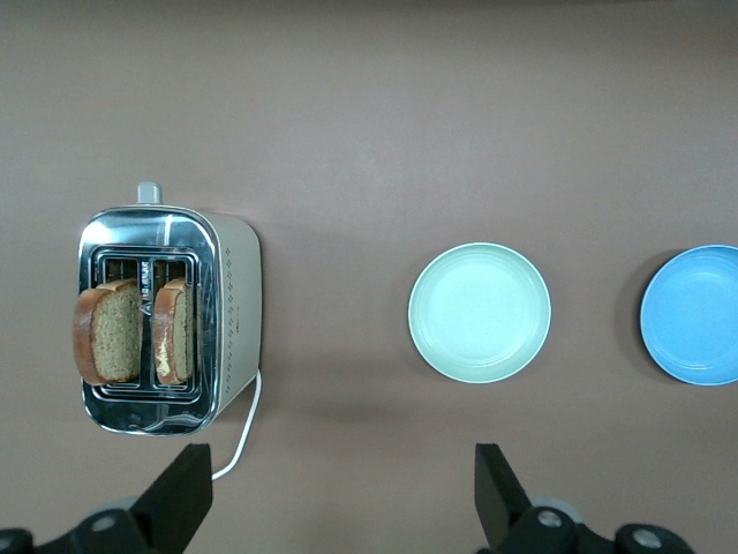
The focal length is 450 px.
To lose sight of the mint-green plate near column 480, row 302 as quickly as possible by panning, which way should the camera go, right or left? left
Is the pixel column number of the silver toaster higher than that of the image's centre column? no
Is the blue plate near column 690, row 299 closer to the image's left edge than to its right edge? no
